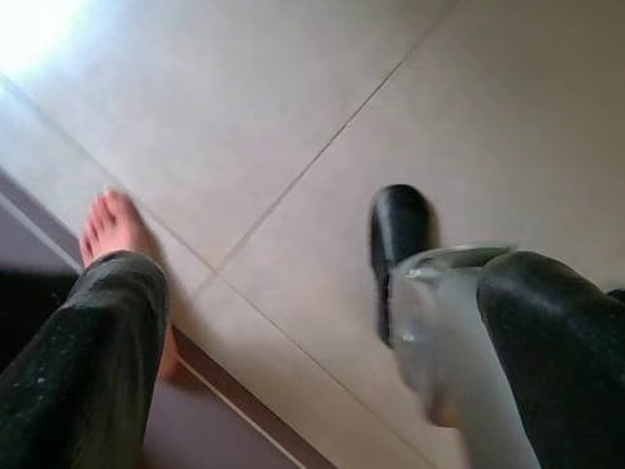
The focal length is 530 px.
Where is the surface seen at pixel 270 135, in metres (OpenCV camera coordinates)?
(-0.052, -0.121, 0.648)

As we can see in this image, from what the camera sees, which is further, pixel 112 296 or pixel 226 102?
pixel 226 102

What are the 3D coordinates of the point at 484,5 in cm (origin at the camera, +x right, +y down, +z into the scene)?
(19.6, -26.1, 61.6)

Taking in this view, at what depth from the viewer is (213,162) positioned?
659 millimetres

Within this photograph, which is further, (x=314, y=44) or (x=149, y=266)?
(x=314, y=44)

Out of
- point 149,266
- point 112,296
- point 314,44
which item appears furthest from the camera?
point 314,44

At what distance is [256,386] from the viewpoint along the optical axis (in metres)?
0.67

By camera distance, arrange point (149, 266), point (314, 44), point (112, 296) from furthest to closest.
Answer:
point (314, 44)
point (149, 266)
point (112, 296)

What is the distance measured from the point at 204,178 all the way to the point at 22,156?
0.25 m

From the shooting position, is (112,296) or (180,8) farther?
(180,8)

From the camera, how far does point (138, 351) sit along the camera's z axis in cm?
8.0

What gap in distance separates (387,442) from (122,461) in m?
0.65

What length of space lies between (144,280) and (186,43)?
2.024 ft

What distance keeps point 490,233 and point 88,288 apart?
60.6 cm

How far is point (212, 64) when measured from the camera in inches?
25.39

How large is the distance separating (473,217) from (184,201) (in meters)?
0.36

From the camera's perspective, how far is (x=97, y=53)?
65.7 cm

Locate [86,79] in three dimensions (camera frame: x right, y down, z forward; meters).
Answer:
(-0.286, -0.196, 0.662)

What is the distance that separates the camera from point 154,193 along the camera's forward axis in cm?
67.1

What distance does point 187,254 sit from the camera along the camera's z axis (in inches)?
26.49

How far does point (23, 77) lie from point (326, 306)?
485 mm

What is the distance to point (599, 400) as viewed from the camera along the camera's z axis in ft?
0.22

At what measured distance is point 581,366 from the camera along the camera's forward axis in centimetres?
7.2
